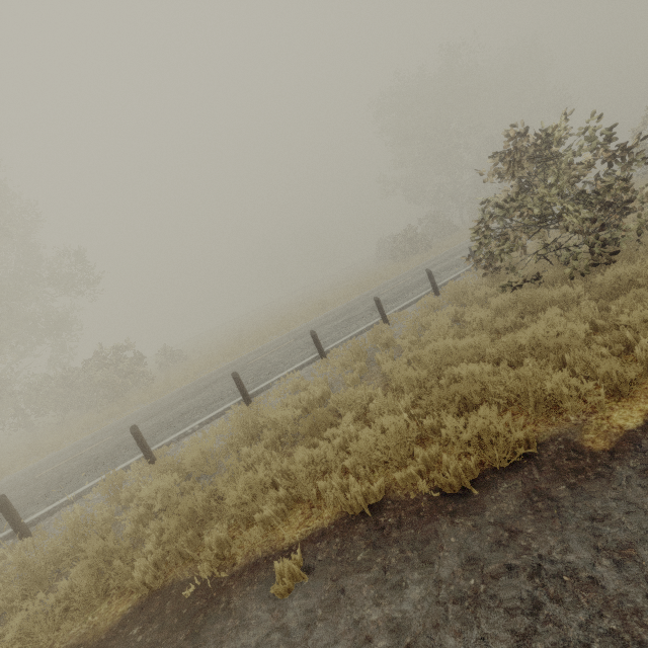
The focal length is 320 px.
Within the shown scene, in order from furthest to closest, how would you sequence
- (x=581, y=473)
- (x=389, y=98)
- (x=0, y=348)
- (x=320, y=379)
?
(x=389, y=98)
(x=0, y=348)
(x=320, y=379)
(x=581, y=473)

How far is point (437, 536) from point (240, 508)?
8.65 feet

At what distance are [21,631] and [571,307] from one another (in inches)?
382

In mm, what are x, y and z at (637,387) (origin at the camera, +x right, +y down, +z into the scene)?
(3714, 750, 3840)

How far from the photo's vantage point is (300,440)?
5707 millimetres

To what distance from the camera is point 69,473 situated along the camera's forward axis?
359 inches

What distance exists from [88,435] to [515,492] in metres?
15.8

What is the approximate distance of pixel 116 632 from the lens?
3779 mm

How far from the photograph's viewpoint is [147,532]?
15.3ft

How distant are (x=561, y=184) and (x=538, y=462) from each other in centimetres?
546

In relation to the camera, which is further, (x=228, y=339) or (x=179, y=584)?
(x=228, y=339)

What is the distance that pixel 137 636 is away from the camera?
3.62 meters

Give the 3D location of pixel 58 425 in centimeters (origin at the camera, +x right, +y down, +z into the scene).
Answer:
(-1662, 636, 2027)

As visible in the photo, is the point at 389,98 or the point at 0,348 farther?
the point at 389,98

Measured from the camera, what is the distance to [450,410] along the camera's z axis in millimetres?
4355

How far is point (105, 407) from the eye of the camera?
18000mm

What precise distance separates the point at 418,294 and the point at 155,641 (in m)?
11.8

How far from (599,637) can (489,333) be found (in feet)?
17.5

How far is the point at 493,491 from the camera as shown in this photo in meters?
3.47

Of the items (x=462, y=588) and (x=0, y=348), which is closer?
(x=462, y=588)

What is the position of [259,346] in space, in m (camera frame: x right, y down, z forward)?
(-3.41, 1.21, 17.17)

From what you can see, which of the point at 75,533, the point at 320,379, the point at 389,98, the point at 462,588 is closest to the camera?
the point at 462,588
